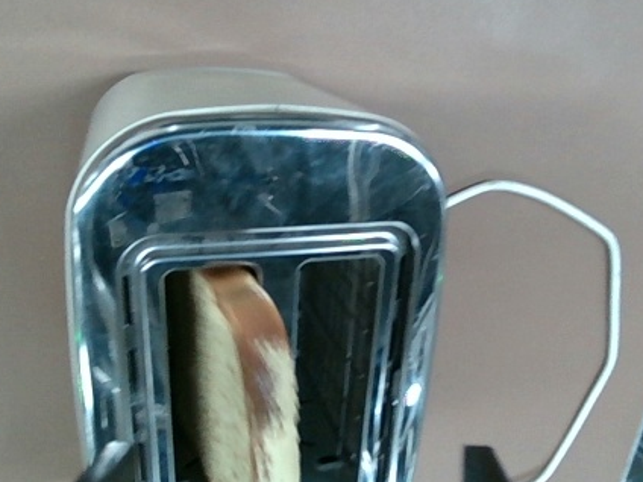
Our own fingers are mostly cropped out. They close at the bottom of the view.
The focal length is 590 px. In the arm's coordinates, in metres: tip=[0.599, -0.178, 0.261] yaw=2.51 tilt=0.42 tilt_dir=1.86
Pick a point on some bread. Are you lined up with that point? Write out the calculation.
Bread: pixel (241, 381)
Spot straight below the gripper: (269, 378)
Gap right in the picture ≈ -0.008 m
Gap up in the picture ≈ -0.002 m
Picture right, in the arm's axes = (cos(yaw), sin(yaw)) = (cos(2.51), sin(2.51)) = (-0.807, 0.590)
Picture up, in the arm's axes = (-sin(yaw), cos(yaw)) = (-0.590, -0.807)
Move = gap right · picture right + gap up · picture up = -0.008 · (-0.807, 0.590) + (-0.002) · (-0.590, -0.807) = (0.008, -0.003) m
Goal = tip + move = (0.599, -0.178) + (0.008, -0.003) = (0.607, -0.181) m
Length of the move = √(0.008² + (-0.003)²) = 0.009 m
Lined up (within 0.02 m)? 0.009 < 0.02, so yes
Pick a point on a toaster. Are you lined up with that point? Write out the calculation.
Toaster: pixel (255, 170)
Spot straight below the gripper: (269, 378)
Gap right in the picture ≈ 0.007 m, after correcting for the viewing angle (in raw pixels, the point is left of the landing spot)
Gap up in the picture ≈ 0.065 m
Picture right, in the arm's axes = (cos(yaw), sin(yaw)) = (cos(2.51), sin(2.51)) = (-0.807, 0.590)
Picture up, in the arm's axes = (-sin(yaw), cos(yaw)) = (-0.590, -0.807)
Move = gap right · picture right + gap up · picture up = 0.007 · (-0.807, 0.590) + 0.065 · (-0.590, -0.807) = (-0.044, -0.048) m
Goal = tip + move = (0.599, -0.178) + (-0.044, -0.048) = (0.555, -0.226) m
Length of the move = √((-0.044)² + (-0.048)²) = 0.065 m
Lined up (within 0.02 m)? 0.065 ≥ 0.02, so no
